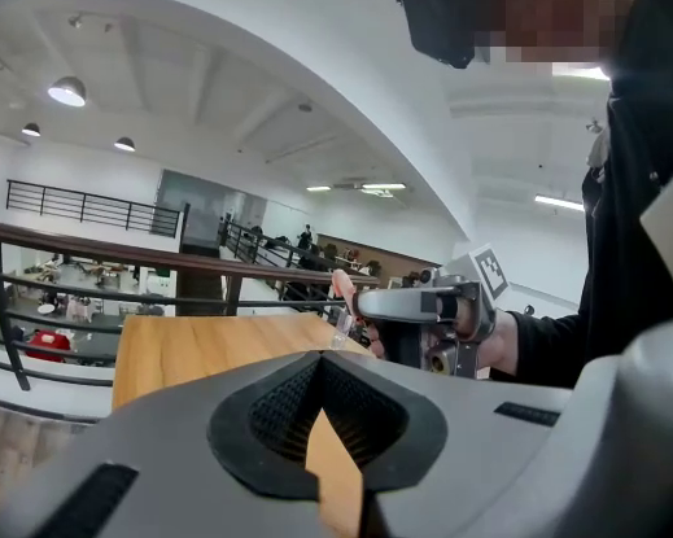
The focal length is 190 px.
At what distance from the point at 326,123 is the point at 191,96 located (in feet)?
8.71

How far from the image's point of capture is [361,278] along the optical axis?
59.87 inches

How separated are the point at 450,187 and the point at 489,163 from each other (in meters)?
1.19

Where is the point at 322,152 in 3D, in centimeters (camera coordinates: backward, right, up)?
(-385.2, -28.3, 251.9)

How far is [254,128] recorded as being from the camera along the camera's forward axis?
3.47 m

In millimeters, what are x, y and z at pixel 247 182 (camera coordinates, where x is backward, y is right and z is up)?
(-4793, -2429, 2374)

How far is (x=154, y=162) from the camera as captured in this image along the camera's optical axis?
10.678 feet

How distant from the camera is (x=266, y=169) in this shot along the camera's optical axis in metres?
4.99

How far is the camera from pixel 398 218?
457.2 centimetres

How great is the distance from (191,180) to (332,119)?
384.2 cm

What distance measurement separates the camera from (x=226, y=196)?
470.4 cm

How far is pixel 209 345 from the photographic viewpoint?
0.58 m

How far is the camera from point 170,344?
1.644 feet

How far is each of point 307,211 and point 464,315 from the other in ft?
21.16

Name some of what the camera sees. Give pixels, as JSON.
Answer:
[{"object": "shrimp", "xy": [342, 283]}, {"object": "railing", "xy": [55, 246]}]

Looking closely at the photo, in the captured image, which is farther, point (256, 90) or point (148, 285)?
point (148, 285)

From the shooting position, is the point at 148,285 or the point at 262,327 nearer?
the point at 262,327
